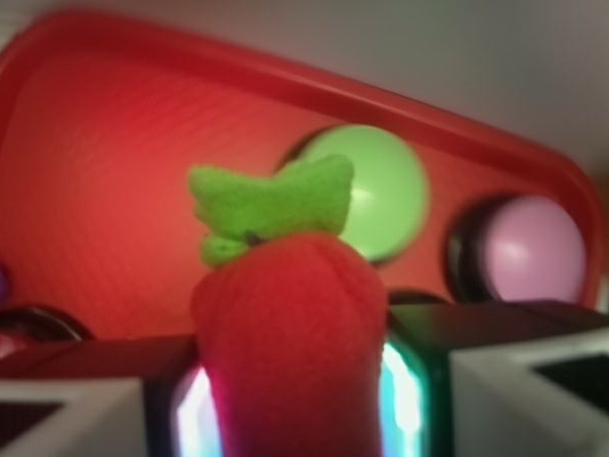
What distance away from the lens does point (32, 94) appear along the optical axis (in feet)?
0.571

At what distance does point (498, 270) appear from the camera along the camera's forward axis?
196 mm

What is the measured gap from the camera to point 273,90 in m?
0.194

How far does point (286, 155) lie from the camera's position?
19.8cm

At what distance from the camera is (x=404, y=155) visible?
0.181 metres

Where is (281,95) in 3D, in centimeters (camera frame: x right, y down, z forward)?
(-1.4, -7.8, 19.7)

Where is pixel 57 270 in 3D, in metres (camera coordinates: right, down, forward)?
(-0.135, 0.022, 0.171)

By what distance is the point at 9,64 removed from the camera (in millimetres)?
164

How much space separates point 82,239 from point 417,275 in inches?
7.84

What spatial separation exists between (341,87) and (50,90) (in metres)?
0.167

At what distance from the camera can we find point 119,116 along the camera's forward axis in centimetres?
18.3

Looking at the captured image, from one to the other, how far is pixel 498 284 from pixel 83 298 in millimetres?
237

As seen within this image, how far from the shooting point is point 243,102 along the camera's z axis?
196 millimetres

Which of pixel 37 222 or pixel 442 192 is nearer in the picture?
pixel 37 222

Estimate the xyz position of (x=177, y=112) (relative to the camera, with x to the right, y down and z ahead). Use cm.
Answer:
(-7.2, -6.6, 18.9)

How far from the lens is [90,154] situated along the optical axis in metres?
0.178

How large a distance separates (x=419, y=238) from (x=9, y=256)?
24.0 cm

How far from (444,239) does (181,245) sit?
16.4 centimetres

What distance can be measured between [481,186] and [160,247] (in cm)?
20.8
